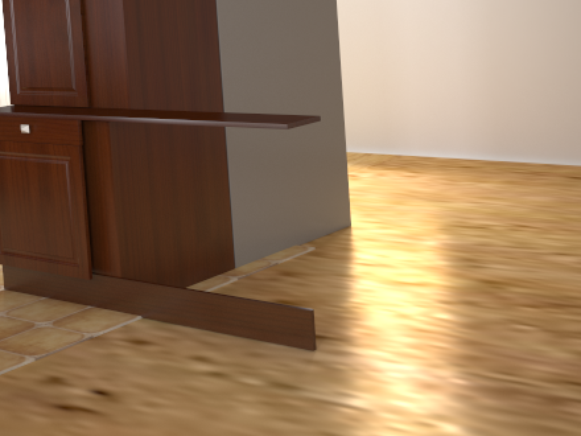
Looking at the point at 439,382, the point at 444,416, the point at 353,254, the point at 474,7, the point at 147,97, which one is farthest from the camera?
the point at 474,7

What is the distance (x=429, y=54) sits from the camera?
25.1 ft

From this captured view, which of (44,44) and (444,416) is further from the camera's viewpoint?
(44,44)

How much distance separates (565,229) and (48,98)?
2.50m

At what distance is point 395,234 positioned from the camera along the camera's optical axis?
18.9ft

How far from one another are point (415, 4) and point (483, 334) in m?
3.83

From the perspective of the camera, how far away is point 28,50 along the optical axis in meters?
4.95

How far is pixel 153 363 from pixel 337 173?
198 centimetres

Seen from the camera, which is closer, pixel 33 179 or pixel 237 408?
pixel 237 408

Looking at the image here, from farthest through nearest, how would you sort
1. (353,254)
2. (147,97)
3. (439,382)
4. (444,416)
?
(353,254), (147,97), (439,382), (444,416)

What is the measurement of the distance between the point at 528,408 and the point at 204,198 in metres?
1.95

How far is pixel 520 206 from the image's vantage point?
616 cm

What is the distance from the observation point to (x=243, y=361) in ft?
13.5

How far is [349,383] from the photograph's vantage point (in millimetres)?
3861

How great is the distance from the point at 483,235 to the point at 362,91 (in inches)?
103

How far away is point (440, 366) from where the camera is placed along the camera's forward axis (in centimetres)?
396

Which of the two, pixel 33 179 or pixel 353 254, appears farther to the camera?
pixel 353 254

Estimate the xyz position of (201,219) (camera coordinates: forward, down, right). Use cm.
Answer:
(507, 1, -38)

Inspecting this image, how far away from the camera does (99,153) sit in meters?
4.65

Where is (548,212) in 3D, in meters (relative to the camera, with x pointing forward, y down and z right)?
(6.01, -0.04, 1.30)

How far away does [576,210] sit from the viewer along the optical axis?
5994mm

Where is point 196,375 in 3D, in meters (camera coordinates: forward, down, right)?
(4.02, 0.52, -0.32)

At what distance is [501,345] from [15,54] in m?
2.40
